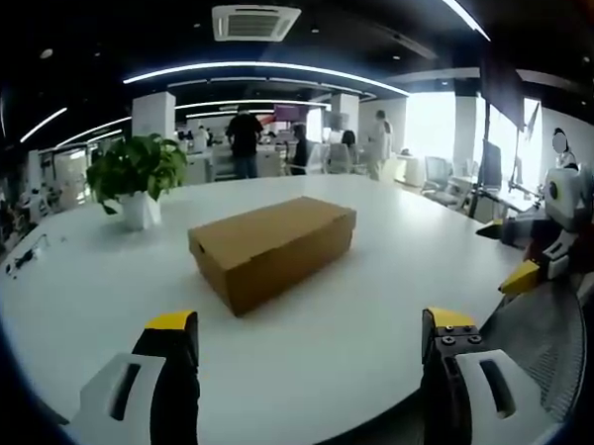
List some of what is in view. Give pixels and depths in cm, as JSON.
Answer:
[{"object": "shoe box", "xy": [274, 248], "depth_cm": 29.2}, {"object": "white table", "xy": [382, 311], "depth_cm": 28.3}]

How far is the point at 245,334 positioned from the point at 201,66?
4665 mm

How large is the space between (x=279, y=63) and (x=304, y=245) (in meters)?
4.664

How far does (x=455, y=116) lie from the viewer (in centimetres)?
341.8

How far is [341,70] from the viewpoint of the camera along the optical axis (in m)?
3.956

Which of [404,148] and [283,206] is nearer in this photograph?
[283,206]

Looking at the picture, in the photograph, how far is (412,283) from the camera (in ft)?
1.109

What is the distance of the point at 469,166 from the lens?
2810 millimetres

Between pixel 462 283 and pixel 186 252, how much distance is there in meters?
0.611

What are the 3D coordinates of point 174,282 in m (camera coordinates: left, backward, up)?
(0.236, -0.341, -0.114)

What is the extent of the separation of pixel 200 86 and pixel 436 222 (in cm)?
616.6

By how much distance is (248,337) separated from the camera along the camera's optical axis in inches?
9.70

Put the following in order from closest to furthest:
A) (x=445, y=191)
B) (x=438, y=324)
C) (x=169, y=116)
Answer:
1. (x=438, y=324)
2. (x=445, y=191)
3. (x=169, y=116)

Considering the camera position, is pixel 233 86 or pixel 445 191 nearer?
pixel 445 191

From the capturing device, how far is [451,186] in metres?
2.395

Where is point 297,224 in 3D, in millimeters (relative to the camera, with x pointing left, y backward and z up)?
(-1, -366, -4)

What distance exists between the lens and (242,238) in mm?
315

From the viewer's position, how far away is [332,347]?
0.232m
